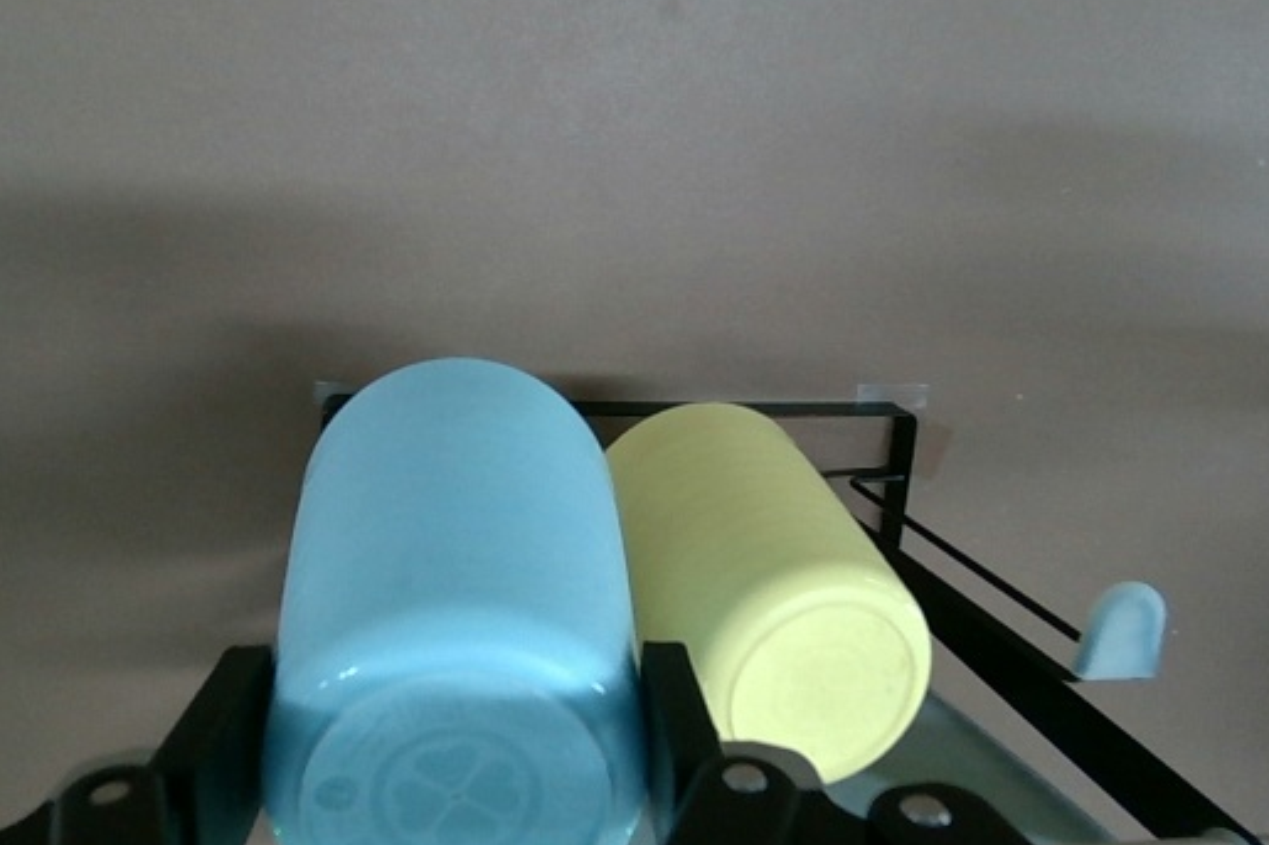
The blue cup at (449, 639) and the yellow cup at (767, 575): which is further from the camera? the yellow cup
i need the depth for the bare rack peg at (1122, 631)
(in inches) 10.0 inches
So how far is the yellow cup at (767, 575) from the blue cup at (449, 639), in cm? 10.4 centimetres
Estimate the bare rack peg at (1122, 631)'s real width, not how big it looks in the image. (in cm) 2.1 centimetres
